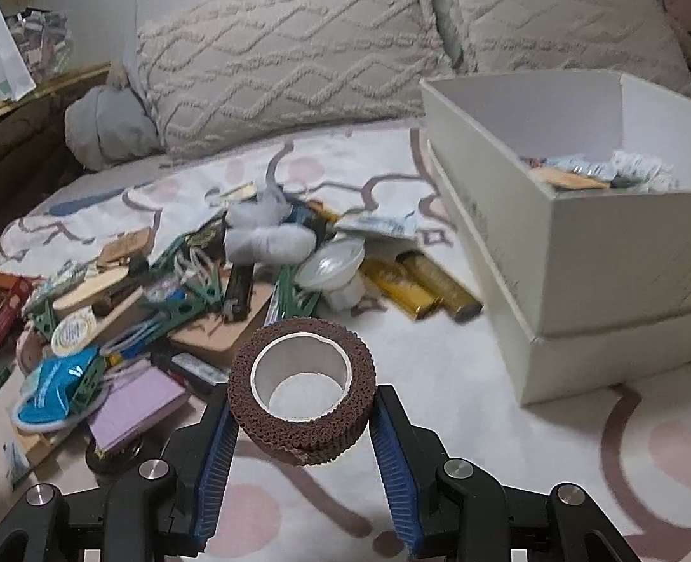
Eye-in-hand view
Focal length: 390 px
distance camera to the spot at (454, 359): 0.220 m
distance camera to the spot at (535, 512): 0.066 m
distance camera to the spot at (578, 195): 0.123 m
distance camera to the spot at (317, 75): 0.714 m
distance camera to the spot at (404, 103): 0.736 m
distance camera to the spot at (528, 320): 0.171 m
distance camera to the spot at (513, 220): 0.175 m
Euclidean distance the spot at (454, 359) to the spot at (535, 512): 0.155 m
